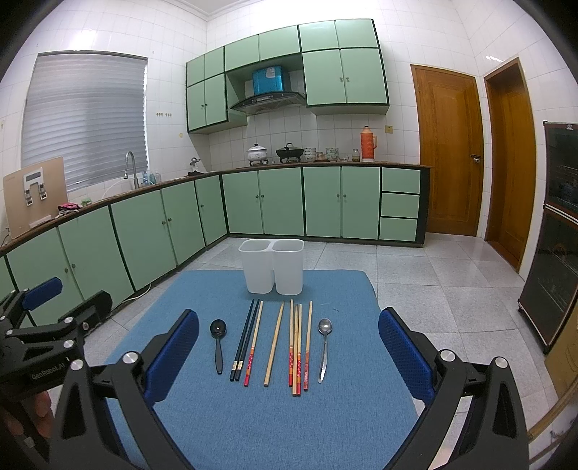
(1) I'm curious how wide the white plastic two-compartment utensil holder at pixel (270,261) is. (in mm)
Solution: 140mm
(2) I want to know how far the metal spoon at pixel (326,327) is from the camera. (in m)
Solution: 0.413m
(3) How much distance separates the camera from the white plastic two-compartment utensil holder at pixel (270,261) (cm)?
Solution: 50.5cm
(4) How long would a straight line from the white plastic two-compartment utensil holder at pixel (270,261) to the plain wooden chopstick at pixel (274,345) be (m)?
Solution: 0.194m
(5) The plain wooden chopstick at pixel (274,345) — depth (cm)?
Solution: 37.6cm
